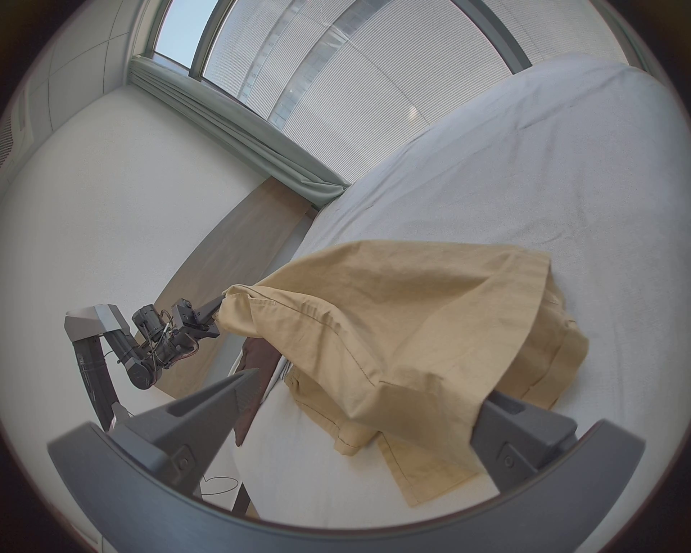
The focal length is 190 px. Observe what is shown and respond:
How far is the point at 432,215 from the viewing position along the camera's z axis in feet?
1.017

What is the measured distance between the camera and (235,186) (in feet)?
3.627

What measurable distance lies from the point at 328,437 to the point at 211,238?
1093 millimetres

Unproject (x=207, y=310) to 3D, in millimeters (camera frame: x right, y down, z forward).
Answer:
(-257, 63, 297)

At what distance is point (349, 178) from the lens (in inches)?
49.31

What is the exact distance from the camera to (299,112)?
0.956 meters

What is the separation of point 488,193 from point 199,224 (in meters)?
1.286

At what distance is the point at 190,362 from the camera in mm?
661

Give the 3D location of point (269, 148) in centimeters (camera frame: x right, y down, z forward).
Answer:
(-50.7, -85.4, 104.2)

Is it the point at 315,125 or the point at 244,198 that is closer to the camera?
the point at 315,125

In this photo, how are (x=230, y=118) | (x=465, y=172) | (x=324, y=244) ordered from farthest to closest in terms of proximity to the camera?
(x=230, y=118) → (x=324, y=244) → (x=465, y=172)

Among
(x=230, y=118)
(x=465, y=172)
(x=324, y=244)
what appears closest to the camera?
(x=465, y=172)

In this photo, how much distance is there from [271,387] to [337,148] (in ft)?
4.400

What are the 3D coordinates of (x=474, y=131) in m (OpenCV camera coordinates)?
(0.352, -0.392, 0.360)

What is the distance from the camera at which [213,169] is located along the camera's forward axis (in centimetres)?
102.6

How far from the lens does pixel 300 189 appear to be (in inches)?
47.07

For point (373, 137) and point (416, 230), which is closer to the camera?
point (416, 230)

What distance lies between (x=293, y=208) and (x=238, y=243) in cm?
49.9

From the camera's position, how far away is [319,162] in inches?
43.65

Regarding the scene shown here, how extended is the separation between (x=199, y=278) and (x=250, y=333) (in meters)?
0.817

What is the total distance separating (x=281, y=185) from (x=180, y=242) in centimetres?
80.5

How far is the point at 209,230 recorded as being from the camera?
93.7 centimetres
